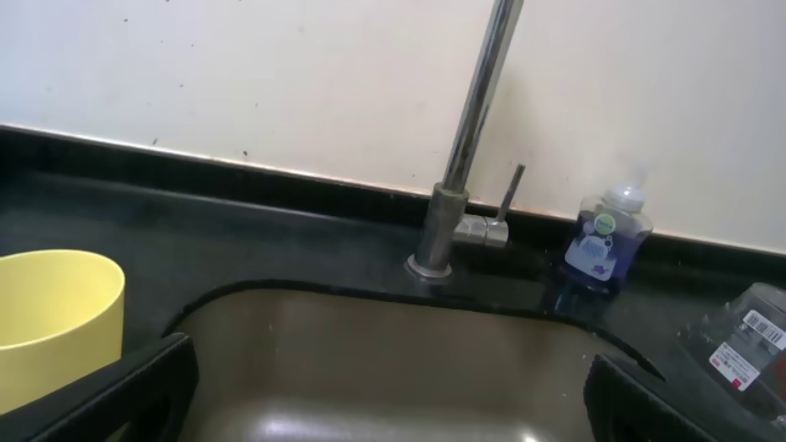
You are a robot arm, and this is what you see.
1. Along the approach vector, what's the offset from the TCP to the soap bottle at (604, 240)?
305 mm.
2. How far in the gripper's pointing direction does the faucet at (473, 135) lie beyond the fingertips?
288 mm.
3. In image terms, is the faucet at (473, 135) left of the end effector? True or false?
False.
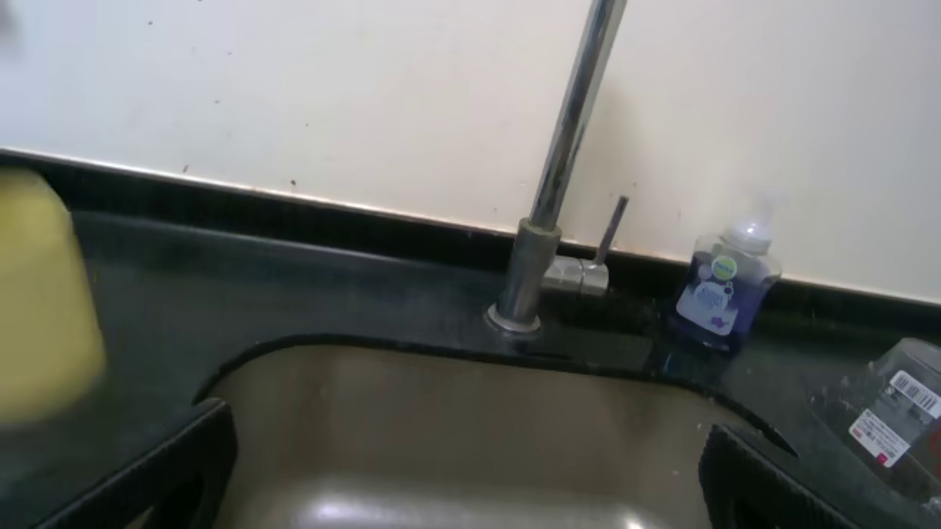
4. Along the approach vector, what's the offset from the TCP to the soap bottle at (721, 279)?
309 mm.
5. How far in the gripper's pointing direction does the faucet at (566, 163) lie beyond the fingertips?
287 mm.
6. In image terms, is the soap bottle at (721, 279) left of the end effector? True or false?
False.
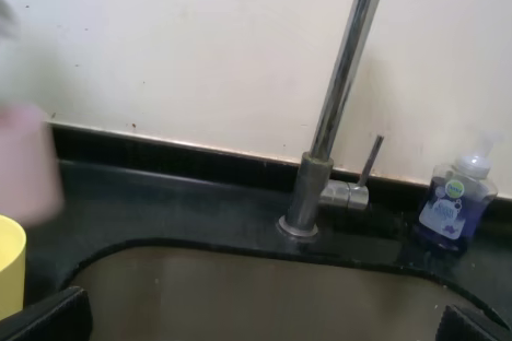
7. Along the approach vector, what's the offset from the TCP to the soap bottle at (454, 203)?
305 mm.
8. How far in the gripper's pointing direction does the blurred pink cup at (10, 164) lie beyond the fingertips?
178 mm.
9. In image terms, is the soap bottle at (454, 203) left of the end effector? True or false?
False.
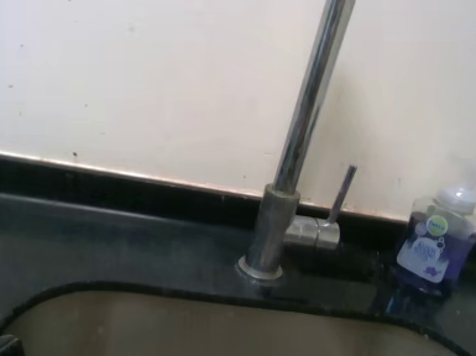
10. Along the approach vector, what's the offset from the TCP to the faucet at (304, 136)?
288 mm.
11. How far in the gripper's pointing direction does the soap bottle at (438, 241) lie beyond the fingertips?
305 mm.
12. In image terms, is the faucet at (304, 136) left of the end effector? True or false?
False.
